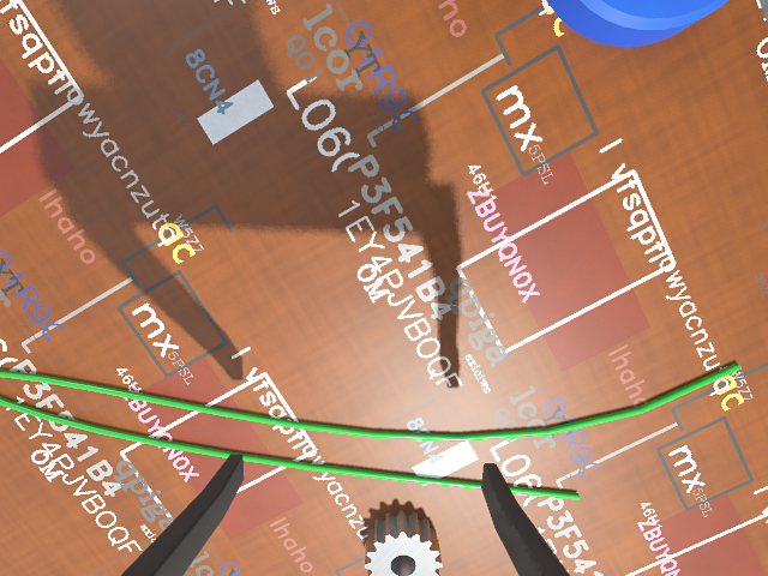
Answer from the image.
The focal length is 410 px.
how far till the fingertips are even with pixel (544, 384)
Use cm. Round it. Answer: about 4 cm
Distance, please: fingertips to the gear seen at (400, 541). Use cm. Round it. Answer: about 7 cm
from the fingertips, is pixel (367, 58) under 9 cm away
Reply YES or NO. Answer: NO
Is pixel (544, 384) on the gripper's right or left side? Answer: right
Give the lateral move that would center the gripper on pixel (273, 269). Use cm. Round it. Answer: left by 5 cm
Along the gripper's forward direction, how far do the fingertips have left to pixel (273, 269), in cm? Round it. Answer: about 5 cm
